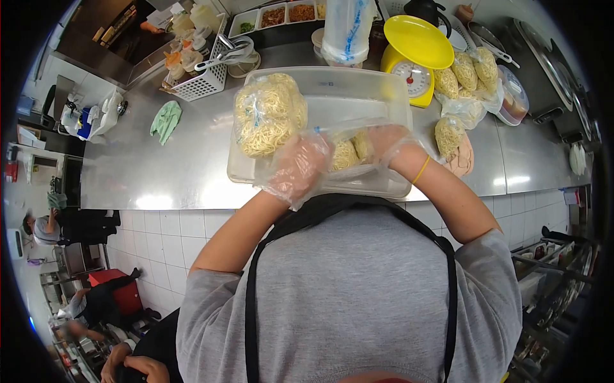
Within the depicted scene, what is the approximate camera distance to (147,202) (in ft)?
5.145

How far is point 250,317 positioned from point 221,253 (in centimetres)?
15.6

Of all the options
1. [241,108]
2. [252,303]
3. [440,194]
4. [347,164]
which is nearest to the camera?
[252,303]

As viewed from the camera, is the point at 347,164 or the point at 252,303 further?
the point at 347,164

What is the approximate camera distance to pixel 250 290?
0.165 meters

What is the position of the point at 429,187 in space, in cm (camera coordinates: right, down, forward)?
(17.2, -0.9, 23.7)

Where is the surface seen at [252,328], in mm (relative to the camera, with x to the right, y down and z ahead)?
(-47, 116, 136)

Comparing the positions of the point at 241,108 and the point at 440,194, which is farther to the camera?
the point at 241,108

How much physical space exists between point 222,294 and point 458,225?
33.6 cm

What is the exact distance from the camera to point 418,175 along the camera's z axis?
0.242m

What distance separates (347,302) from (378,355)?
58mm

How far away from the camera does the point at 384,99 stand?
0.423 meters

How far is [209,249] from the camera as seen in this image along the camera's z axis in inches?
11.14

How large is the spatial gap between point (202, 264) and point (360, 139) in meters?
0.370

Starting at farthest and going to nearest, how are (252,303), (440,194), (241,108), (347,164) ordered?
(347,164)
(241,108)
(440,194)
(252,303)

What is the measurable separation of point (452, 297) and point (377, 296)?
74 mm

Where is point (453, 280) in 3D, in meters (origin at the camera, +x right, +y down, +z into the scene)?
(0.140, 0.082, 0.135)

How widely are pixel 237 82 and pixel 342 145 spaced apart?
0.394 m

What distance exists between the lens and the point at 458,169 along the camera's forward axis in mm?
383

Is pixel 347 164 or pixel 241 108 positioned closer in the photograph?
pixel 241 108

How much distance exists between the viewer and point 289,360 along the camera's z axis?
0.375 feet

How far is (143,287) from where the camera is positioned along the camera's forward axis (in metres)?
1.601

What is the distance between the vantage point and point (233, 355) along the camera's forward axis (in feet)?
0.396
